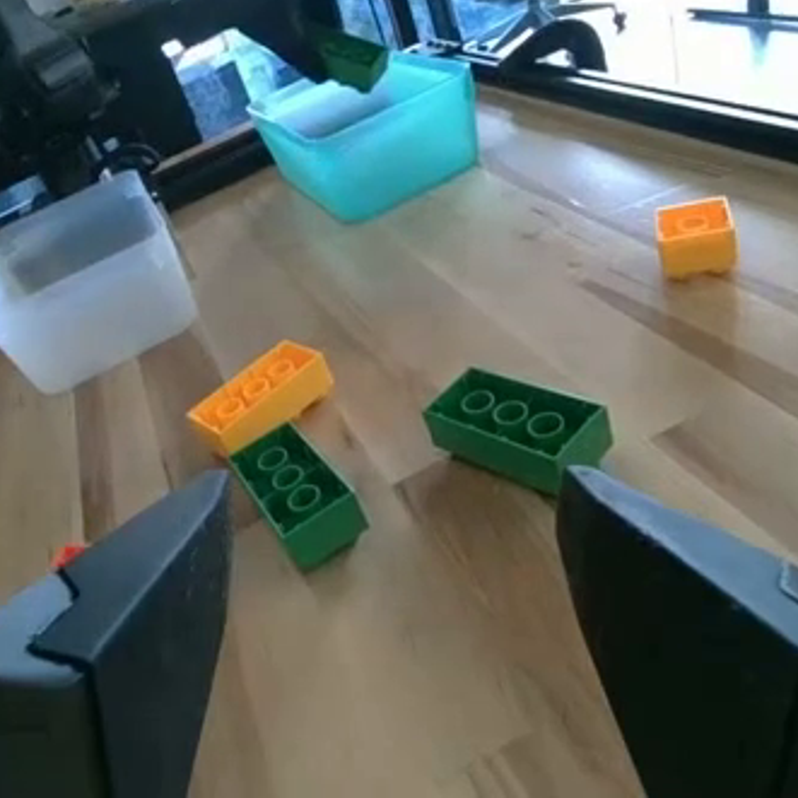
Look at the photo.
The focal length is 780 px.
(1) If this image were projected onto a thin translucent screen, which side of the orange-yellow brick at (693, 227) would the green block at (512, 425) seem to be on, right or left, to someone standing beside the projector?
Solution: Left.
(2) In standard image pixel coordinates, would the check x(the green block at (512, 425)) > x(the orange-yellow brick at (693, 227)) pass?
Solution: No.
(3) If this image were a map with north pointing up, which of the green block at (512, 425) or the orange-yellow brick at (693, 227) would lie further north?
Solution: The orange-yellow brick.
